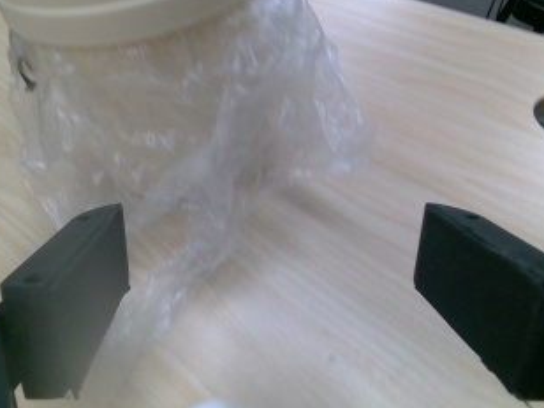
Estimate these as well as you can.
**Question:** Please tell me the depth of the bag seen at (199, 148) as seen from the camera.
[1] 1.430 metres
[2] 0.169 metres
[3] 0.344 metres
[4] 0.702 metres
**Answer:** 2

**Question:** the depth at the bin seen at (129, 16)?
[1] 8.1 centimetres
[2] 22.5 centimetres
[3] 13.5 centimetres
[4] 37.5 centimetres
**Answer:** 3

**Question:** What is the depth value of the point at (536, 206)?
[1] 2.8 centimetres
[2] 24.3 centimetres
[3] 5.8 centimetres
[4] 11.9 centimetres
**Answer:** 2

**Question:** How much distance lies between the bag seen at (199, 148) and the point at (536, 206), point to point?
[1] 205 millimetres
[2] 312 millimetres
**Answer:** 1

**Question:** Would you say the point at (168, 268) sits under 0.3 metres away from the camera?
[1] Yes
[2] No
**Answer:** 1

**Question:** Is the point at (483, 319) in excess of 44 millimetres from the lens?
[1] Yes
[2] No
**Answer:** 1

